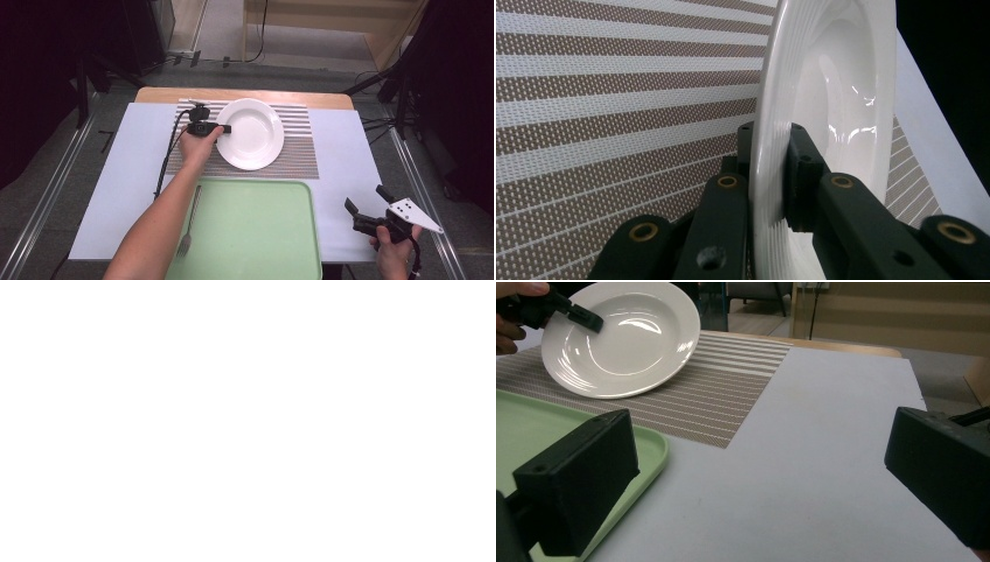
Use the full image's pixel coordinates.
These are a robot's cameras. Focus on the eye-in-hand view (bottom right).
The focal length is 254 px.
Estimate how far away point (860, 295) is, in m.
1.308
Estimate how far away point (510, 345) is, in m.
0.339
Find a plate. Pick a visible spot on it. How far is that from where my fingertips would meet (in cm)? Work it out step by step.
Where the fingertips would meet: at (762, 436), depth ~ 11.2 cm
Plate: at (623, 339), depth ~ 35.9 cm
Ahead = object depth - fingertip depth = 35.9 - 11.2 = 24.7 cm
Right of the fingertips ~ -17.8 cm
Down from the fingertips ~ -12.4 cm
Total distance = sqrt(ahead**2 + right**2 + down**2) = sqrt(24.7**2 + (-17.8)**2 + (-12.4)**2) = 32.9 cm
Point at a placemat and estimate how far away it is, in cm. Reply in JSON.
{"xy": [729, 392], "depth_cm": 31.9}
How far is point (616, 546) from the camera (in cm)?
16.4
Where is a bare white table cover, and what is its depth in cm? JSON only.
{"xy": [821, 457], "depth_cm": 22.3}
